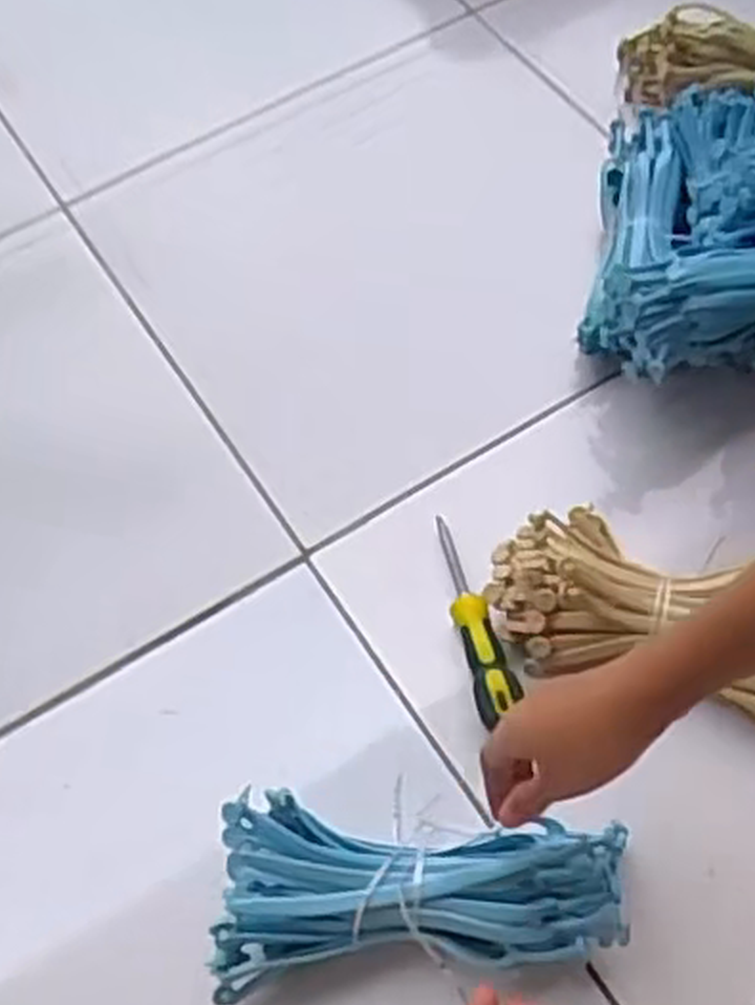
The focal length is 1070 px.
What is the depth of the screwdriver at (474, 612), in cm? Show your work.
Opposite edges: (440, 517), (497, 724)
Physical size across the view ≈ 13.6 cm
Size in pixels = √((497 − 440)² + (724 − 517)²) = 215 px
Distance = focal length × physical size / size in pixels = 1070 × 13.6 / 215 = 67.7 cm
